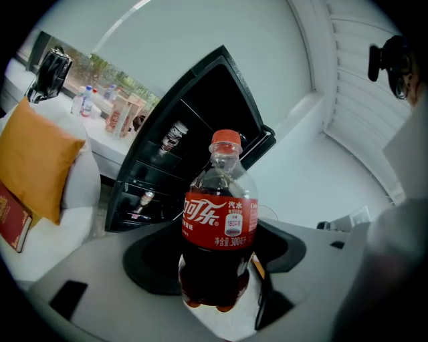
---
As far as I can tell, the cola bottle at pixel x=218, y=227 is 71mm from the camera.
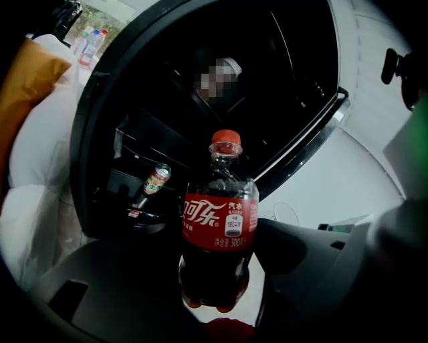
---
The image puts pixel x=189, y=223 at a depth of 84mm.
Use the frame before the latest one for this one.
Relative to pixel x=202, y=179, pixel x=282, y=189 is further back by 1484mm.
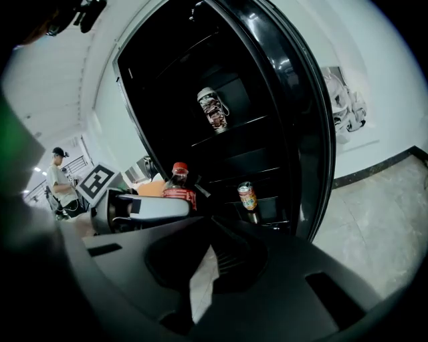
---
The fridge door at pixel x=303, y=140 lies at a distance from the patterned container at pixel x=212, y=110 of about 357mm.
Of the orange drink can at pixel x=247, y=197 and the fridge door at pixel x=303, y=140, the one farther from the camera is the orange drink can.
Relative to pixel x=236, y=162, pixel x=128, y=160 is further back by 995mm.
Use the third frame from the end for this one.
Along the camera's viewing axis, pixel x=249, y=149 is 424mm out.
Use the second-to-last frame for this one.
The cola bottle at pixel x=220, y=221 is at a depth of 74mm.
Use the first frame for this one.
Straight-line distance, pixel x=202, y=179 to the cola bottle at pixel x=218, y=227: 43mm.
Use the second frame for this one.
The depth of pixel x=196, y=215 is 80mm.
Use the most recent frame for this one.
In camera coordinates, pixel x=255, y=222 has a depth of 370mm.
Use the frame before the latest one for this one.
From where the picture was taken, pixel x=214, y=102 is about 369mm away.
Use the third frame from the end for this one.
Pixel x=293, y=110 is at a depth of 1077mm.
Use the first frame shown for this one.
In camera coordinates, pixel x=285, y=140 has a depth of 1098mm.
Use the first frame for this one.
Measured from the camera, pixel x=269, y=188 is 1670mm away.
